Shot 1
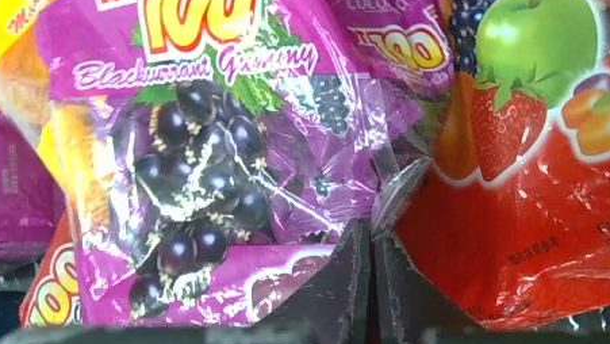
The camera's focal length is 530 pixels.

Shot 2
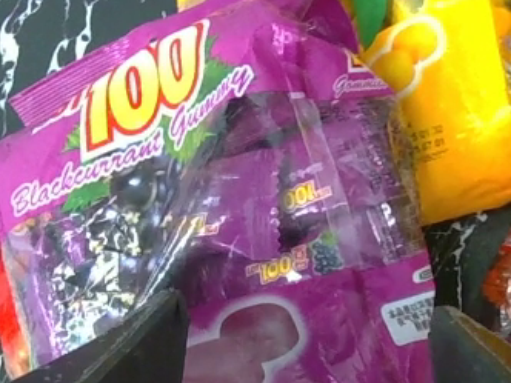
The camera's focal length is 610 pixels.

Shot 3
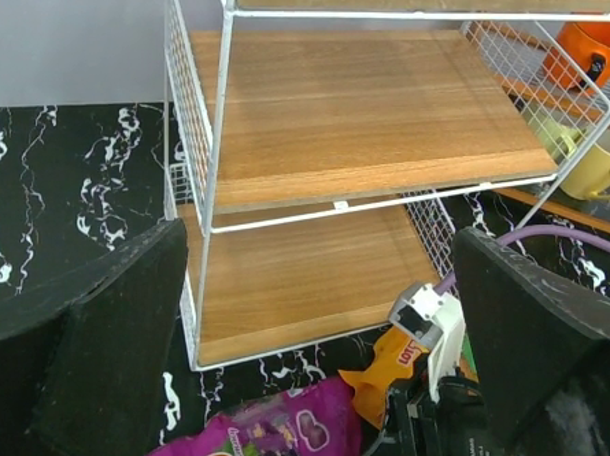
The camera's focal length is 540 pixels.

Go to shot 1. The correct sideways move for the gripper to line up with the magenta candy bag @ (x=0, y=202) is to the left.
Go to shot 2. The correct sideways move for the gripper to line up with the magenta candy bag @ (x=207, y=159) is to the left.
